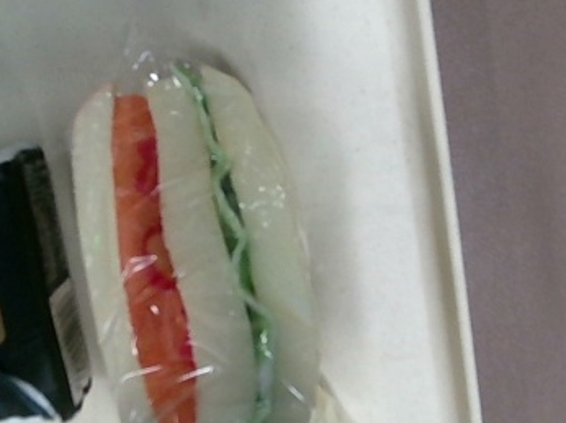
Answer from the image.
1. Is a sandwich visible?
Yes.
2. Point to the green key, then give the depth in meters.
Not in the image.
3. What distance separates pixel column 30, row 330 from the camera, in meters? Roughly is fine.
0.16 metres.
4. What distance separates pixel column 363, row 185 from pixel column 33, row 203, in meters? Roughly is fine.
0.09 metres.
